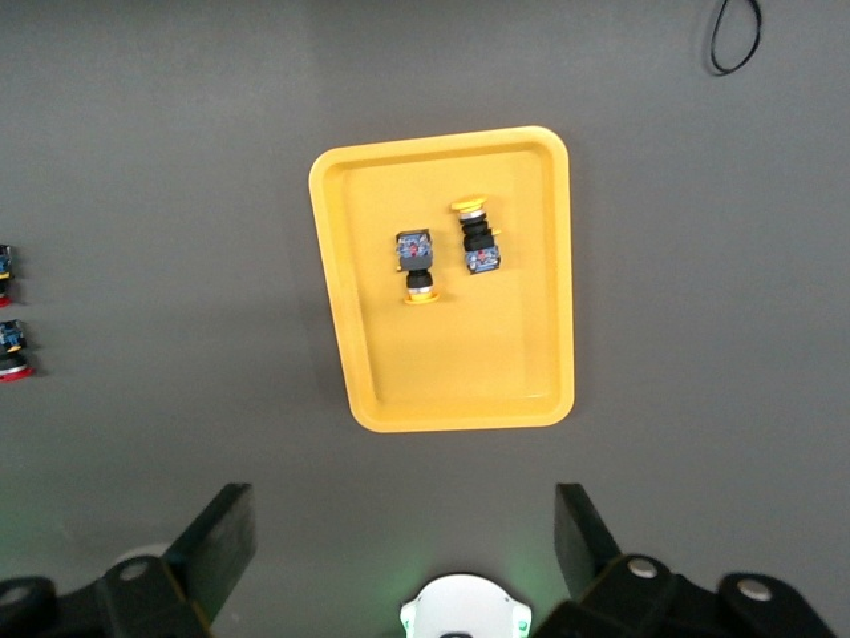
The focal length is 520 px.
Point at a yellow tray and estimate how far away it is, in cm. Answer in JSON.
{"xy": [473, 359], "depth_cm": 61.6}
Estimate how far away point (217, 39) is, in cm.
52.8
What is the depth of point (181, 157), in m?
0.575
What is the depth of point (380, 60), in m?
0.518
